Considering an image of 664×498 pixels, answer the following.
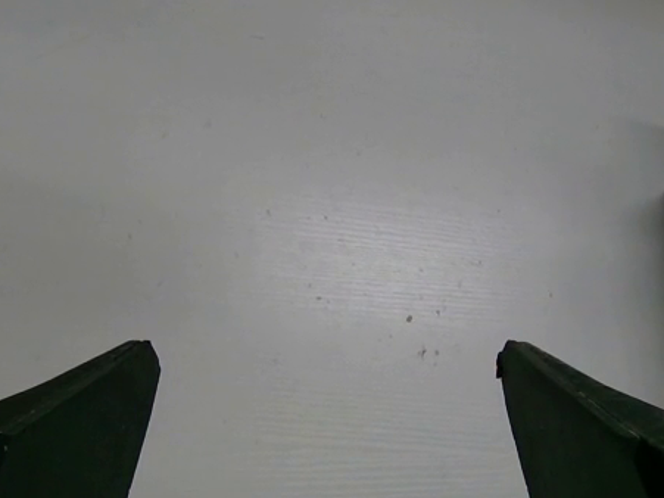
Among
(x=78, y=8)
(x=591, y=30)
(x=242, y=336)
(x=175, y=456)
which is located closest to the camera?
(x=175, y=456)

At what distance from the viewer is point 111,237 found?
1.290ft

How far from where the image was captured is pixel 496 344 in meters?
0.442

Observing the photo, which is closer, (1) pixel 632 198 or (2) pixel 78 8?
(2) pixel 78 8

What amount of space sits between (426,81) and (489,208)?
0.122 metres

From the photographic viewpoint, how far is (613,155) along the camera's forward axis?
1.741 ft

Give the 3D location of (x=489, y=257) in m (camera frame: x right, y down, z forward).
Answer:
(0.128, 0.007, 0.464)

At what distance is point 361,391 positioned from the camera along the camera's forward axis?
40.4 cm

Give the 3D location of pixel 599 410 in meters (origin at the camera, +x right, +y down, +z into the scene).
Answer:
(0.044, 0.027, 0.092)

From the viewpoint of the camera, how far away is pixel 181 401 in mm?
372

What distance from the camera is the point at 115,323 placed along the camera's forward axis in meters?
0.377

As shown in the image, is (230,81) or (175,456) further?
(230,81)

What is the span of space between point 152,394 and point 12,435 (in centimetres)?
6.3

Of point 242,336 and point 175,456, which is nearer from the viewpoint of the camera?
point 175,456

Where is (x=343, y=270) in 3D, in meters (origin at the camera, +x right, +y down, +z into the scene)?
(0.009, 0.016, 0.428)

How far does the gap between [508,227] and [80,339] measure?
0.335 meters

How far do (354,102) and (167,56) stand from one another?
147 millimetres

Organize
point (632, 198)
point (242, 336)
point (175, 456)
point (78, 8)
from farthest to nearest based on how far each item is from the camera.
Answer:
point (632, 198)
point (78, 8)
point (242, 336)
point (175, 456)

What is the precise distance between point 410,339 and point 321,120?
185 millimetres

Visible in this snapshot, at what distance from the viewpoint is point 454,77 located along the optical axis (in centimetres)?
50.9

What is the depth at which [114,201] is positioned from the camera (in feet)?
1.317

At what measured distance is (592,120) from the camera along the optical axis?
536 millimetres

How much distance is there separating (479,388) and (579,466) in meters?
0.344
